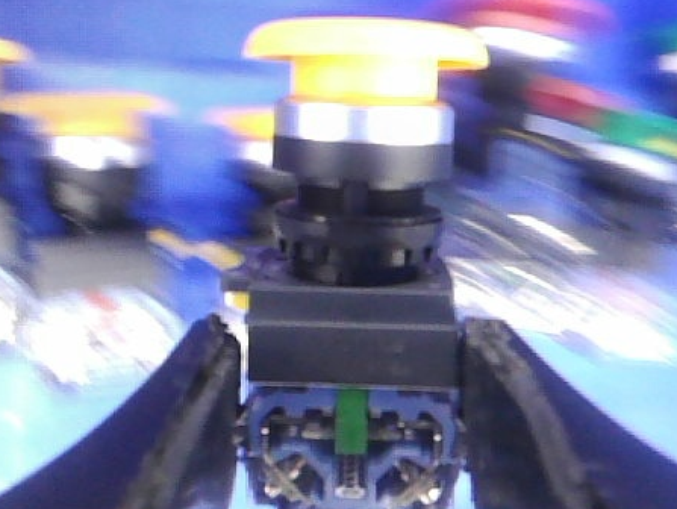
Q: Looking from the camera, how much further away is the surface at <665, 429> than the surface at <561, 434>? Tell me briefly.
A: The surface at <665, 429> sits 189 millimeters further back.
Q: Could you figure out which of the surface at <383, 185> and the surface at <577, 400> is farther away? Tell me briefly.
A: The surface at <383, 185>, I'd say.
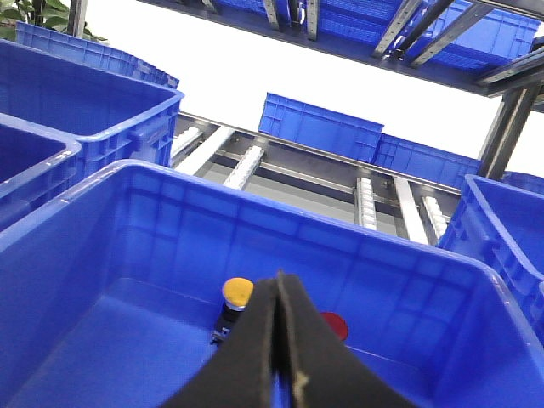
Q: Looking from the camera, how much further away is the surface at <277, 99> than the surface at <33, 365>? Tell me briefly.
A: The surface at <277, 99> sits 854 millimeters further back.
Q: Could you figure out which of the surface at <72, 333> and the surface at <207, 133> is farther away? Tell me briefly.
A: The surface at <207, 133>, I'd say.
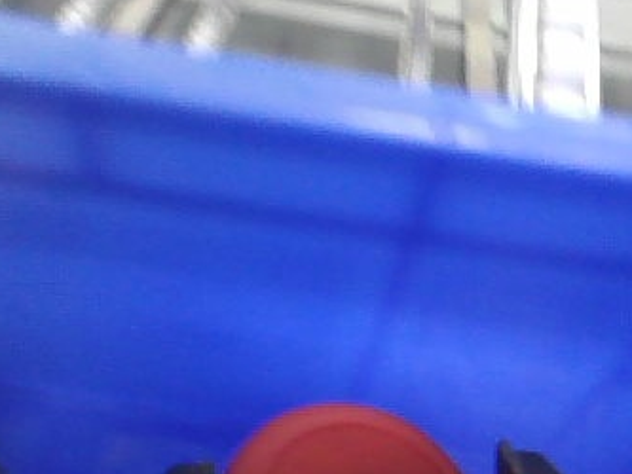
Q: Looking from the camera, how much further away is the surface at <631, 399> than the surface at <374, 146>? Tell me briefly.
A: The surface at <631, 399> sits 61 millimeters further back.
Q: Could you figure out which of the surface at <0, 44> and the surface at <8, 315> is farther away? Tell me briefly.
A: The surface at <8, 315>, I'd say.
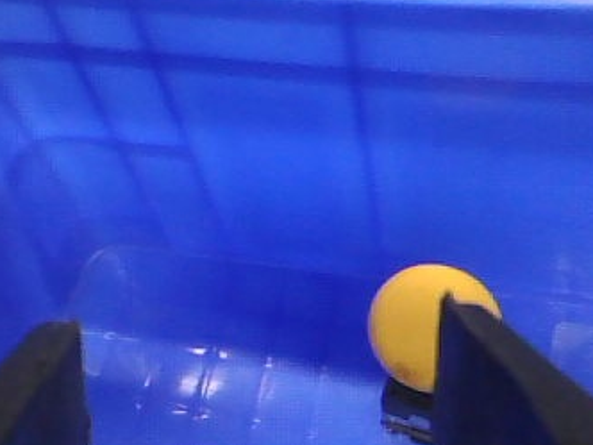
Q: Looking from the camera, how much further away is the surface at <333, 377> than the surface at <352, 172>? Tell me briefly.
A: The surface at <333, 377> sits 45 millimeters further back.
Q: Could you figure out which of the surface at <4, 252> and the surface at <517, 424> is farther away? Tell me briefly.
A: The surface at <4, 252>, I'd say.
